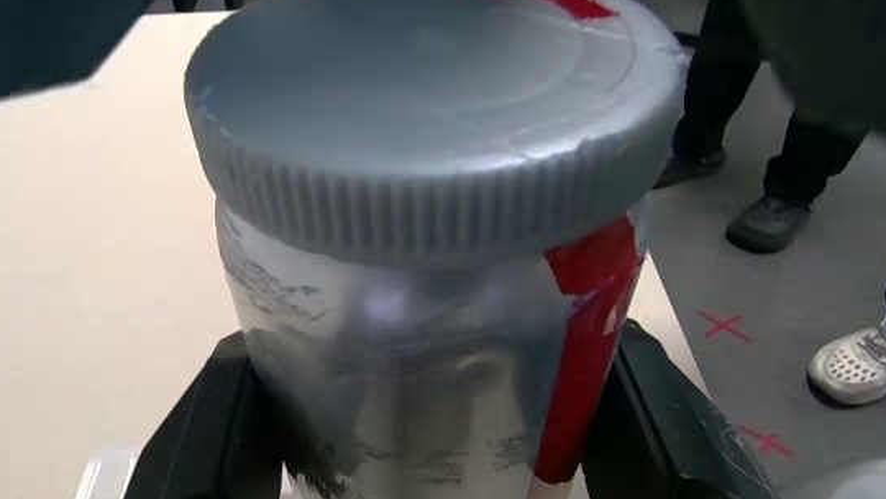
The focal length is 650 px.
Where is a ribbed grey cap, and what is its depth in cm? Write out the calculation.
Position in the image: (445, 112)
Opposite edges: (189, 114), (678, 114)
Size in pixels = 678 - 189 = 489 px
Physical size: about 5.4 cm
Distance from the camera = focal length * physical size / size in pixels = 650 * 5.4 / 489 = 7.2 cm
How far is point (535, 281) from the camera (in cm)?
7.2
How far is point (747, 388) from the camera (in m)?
1.153
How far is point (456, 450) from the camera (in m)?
0.090
